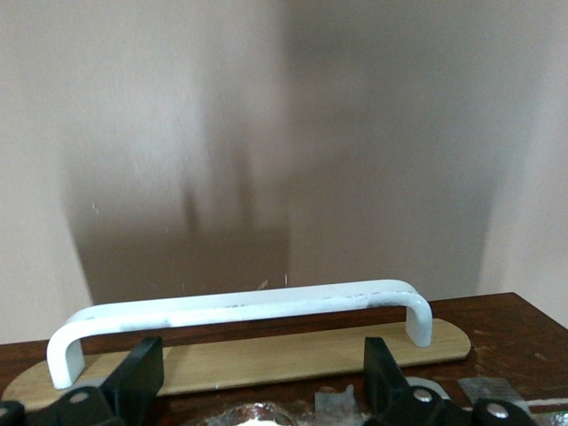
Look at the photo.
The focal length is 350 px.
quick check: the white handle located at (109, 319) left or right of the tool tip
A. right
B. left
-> B
